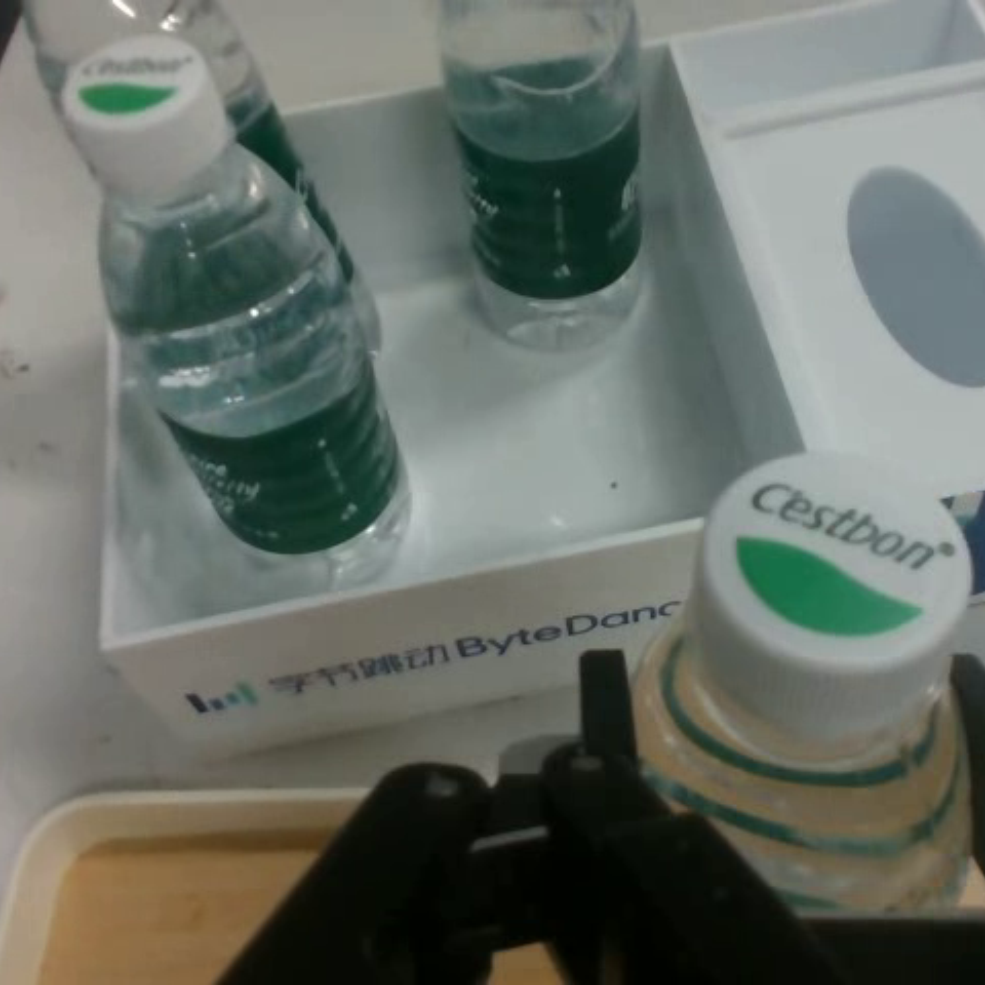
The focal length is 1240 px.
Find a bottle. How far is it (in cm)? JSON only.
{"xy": [542, 87], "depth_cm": 36.3}
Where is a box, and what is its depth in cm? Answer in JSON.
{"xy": [889, 278], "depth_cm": 37.5}
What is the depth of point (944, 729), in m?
0.157
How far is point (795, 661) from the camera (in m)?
0.140
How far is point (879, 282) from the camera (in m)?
0.375
